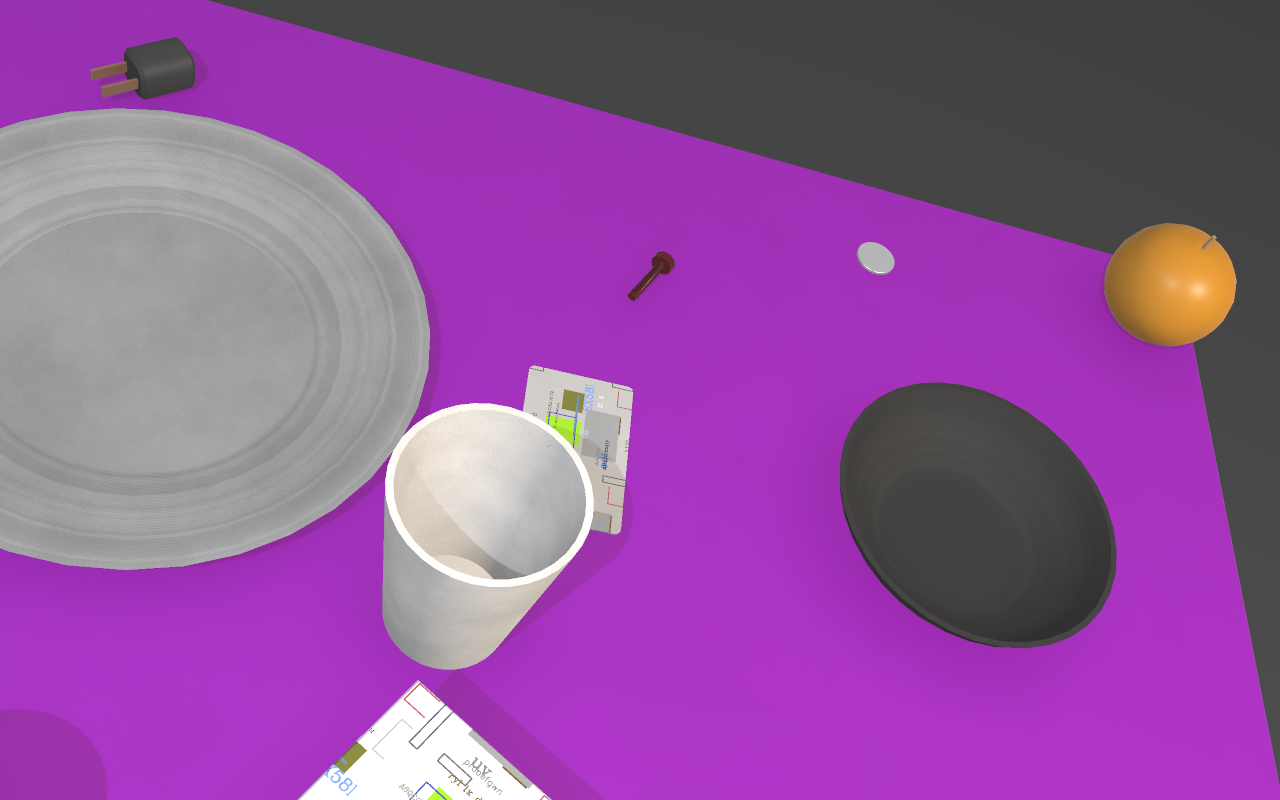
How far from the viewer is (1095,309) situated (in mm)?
816

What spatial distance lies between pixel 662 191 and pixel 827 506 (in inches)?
8.31

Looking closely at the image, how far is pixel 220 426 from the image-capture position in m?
0.603

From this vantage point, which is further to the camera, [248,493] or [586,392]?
[586,392]

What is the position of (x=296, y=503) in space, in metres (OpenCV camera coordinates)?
(-0.147, 0.044, 0.578)

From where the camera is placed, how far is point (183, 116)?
67.6 centimetres

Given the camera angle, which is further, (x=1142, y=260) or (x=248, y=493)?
(x=1142, y=260)

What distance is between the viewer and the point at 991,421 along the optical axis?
2.323 feet

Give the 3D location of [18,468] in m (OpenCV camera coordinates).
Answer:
(-0.258, 0.028, 0.560)

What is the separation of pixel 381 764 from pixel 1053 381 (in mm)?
459

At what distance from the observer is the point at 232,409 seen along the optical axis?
0.609 metres

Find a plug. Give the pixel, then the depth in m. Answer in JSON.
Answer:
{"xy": [151, 70], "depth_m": 0.685}

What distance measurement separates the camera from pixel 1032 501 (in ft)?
2.304

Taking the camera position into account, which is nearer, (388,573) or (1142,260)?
(388,573)

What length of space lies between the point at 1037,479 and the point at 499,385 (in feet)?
0.930

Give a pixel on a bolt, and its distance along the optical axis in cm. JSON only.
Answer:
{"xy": [659, 266], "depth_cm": 72.5}

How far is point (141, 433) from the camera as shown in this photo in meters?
0.590

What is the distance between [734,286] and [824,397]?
8.1 centimetres

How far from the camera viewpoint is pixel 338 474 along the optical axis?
0.591 meters
